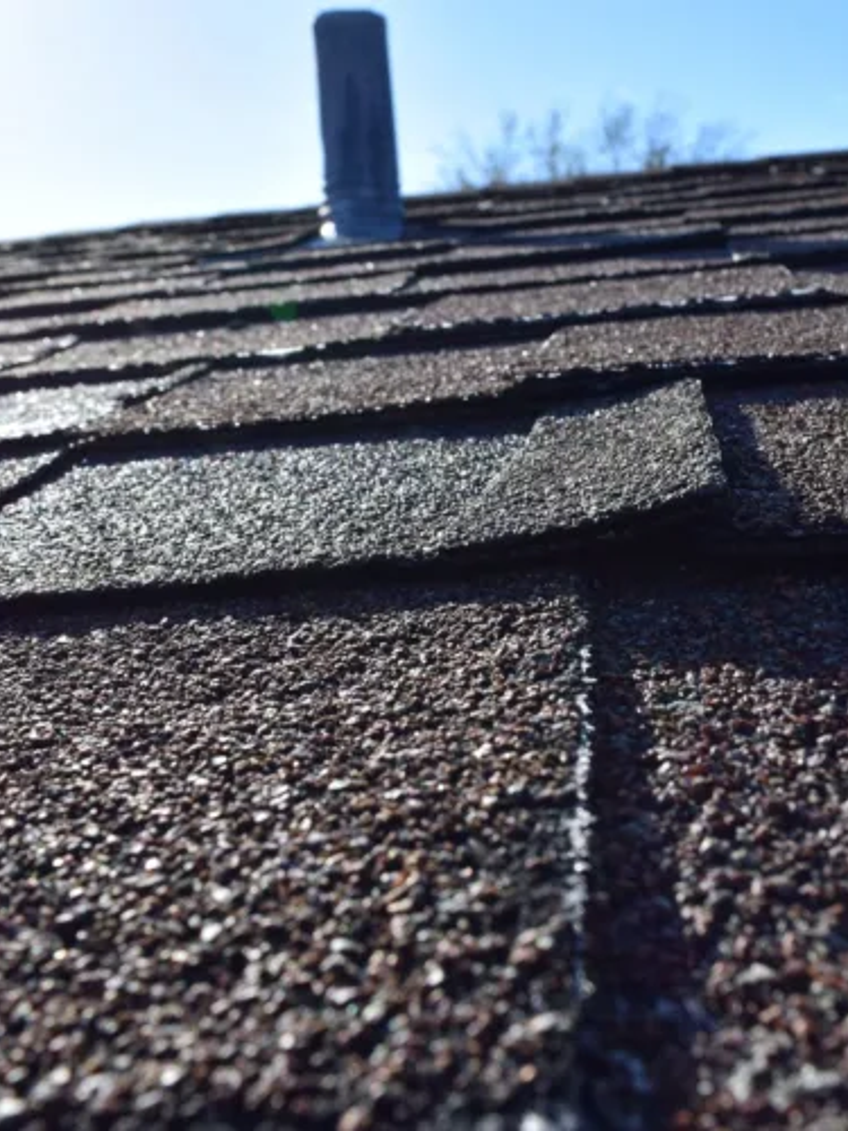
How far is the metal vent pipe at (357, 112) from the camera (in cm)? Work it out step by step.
Endpoints: (353, 9), (363, 242)
True span: about 27.0 cm
Span in the image = sqrt((363 - 353)^2 + (242 - 9)^2) = 233 px
Focal length: about 1010 px
Depth = focal length * true span / span in the image = 1010 * 27.0 / 233 = 117.0 cm
